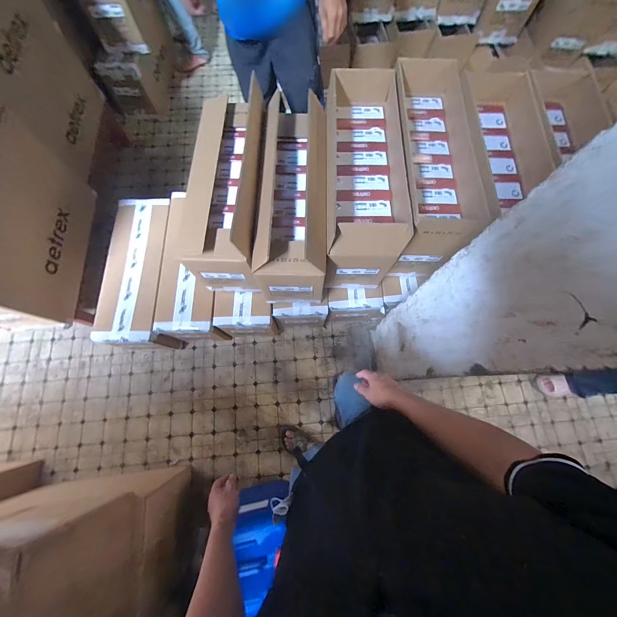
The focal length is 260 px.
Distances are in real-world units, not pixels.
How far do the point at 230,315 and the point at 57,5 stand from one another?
5.492ft

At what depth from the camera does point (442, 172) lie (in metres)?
0.962

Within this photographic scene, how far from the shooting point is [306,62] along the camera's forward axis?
103.4 cm

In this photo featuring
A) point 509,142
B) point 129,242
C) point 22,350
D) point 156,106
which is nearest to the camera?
point 509,142

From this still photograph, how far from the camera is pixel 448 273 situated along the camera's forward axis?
2.026 feet

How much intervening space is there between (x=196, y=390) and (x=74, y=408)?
0.594 metres

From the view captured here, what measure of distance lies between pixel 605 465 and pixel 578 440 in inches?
5.69

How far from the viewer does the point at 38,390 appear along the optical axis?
1283 millimetres

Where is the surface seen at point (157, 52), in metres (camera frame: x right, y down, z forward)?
(-0.961, -1.621, 1.674)

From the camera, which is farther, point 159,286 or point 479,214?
point 159,286

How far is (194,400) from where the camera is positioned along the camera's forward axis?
1.272m

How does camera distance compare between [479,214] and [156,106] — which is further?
[156,106]

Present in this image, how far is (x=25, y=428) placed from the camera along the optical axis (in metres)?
1.248

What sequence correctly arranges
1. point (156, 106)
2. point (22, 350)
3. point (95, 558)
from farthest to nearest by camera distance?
point (156, 106) → point (22, 350) → point (95, 558)

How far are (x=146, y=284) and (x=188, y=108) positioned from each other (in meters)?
1.386

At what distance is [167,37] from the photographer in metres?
1.705

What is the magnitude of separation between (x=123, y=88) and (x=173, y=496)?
210.9 centimetres

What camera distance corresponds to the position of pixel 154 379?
4.282 ft

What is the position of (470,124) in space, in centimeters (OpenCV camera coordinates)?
(53.8, -61.2, 87.8)

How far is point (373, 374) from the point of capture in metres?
0.587

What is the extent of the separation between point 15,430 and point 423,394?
1.958 meters

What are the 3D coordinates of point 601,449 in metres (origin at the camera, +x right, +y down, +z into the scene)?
(1.367, 0.656, 1.230)

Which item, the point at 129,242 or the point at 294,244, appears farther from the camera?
the point at 129,242
